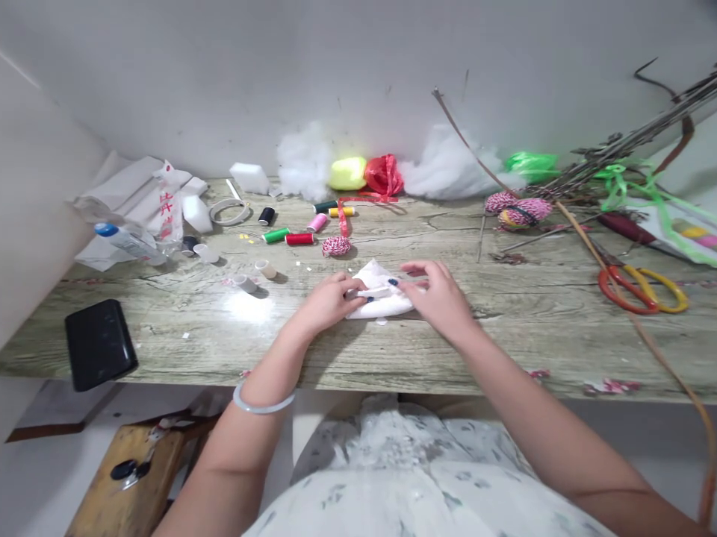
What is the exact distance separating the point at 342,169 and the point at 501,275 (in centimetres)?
40.7

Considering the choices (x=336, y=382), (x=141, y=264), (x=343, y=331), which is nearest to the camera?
(x=336, y=382)

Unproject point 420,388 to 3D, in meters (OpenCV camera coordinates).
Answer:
(0.079, 0.206, 0.320)

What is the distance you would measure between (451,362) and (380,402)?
0.734ft

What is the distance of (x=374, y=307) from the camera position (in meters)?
0.351

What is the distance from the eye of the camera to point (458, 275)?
431 mm

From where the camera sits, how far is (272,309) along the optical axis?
36.8 centimetres

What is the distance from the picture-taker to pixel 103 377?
28.9 centimetres

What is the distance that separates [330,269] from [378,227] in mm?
156

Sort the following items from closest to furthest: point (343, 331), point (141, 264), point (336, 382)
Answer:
point (336, 382) → point (343, 331) → point (141, 264)

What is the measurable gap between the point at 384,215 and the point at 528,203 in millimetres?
244

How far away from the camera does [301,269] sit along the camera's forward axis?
0.414 meters

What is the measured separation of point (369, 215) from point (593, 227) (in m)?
0.419

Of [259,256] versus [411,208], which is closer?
[259,256]

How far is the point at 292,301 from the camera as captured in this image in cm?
37.9

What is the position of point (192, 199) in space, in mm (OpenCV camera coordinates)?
(-327, -181, 419)

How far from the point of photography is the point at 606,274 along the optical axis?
440 millimetres

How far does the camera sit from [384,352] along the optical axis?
0.343 meters

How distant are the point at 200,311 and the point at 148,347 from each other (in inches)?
3.80

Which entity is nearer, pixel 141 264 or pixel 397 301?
pixel 397 301

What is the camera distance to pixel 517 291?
418 mm

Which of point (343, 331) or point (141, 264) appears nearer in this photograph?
point (343, 331)

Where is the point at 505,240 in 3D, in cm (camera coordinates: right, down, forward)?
(27.1, -7.1, 48.3)
